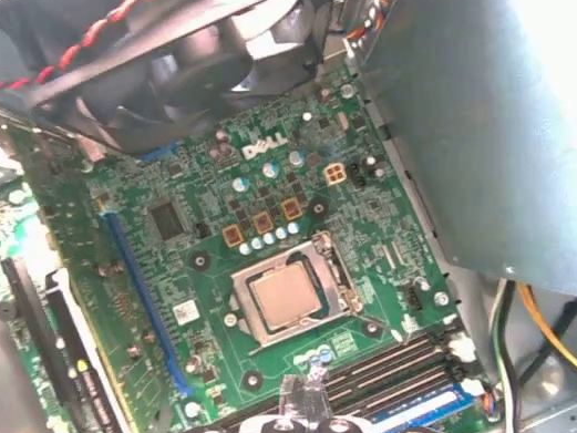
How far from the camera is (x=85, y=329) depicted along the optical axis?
0.182 meters

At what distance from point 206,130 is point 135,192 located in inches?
2.18

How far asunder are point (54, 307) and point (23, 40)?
0.113 metres

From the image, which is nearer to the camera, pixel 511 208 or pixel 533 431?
pixel 511 208

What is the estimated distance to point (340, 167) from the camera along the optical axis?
248mm

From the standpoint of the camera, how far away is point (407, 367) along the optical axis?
0.822 feet

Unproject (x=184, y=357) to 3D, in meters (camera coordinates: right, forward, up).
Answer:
(-0.061, 0.253, -0.082)

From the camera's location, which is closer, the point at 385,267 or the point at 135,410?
the point at 135,410

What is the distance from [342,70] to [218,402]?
206 mm

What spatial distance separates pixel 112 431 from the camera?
18.2 centimetres

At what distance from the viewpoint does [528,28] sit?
117 millimetres

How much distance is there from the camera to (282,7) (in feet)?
0.472

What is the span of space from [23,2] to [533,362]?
0.301 meters

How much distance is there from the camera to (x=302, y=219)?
0.255 meters

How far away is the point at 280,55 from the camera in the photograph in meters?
0.186

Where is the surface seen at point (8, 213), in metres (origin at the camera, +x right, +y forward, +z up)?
(-0.166, 0.253, 0.002)

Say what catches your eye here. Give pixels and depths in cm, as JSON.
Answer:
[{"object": "cpu", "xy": [286, 299], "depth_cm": 24.9}, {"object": "green motherboard", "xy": [255, 218], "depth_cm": 24.8}, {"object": "black fan", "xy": [210, 51], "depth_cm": 14.2}]

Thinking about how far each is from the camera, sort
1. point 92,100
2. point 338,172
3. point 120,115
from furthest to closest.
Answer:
point 338,172
point 120,115
point 92,100
